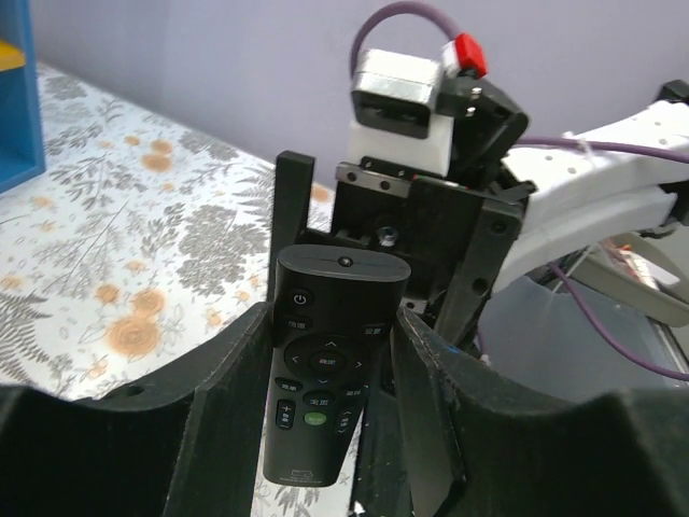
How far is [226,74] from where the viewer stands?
64.7 cm

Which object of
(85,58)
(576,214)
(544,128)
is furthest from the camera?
(85,58)

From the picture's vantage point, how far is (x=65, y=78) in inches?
24.88

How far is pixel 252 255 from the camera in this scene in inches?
20.61

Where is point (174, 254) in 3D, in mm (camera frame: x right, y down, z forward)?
(-183, -9, 479)

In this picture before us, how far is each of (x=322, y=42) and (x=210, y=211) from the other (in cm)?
28.8

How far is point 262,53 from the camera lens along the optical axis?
24.33 inches

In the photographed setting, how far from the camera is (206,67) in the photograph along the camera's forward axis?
0.64m

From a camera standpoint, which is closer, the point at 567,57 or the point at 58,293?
the point at 58,293

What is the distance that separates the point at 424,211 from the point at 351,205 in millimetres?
45

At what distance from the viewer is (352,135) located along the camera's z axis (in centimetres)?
23.6

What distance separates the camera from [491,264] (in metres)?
0.22

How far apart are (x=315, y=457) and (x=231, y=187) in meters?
0.49

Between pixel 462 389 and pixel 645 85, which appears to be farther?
pixel 645 85

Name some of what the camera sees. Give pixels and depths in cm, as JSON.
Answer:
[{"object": "remote", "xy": [321, 366], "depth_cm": 14.0}]

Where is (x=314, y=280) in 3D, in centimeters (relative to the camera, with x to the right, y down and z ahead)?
(-0.6, 0.5, 12.3)

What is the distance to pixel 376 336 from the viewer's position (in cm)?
13.5

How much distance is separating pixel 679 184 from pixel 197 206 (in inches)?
20.78
